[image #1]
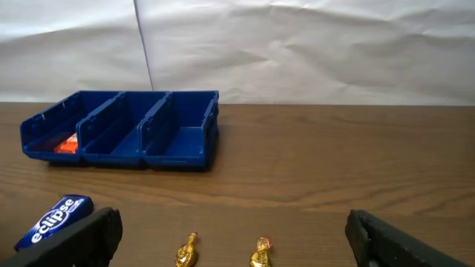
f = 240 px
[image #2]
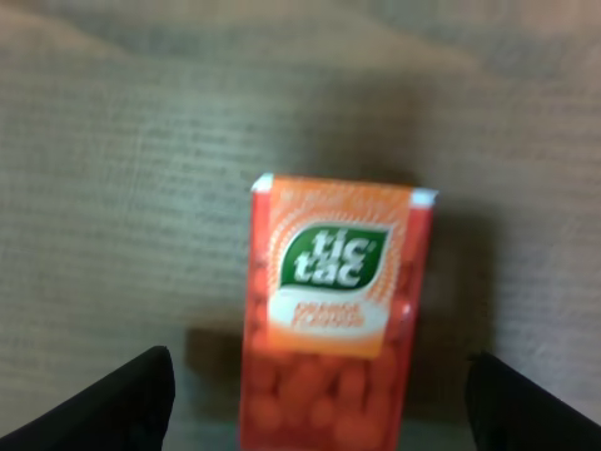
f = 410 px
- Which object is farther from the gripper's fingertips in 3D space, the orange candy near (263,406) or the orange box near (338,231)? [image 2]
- The orange box
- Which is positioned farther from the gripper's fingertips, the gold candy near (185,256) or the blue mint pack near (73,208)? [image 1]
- The blue mint pack
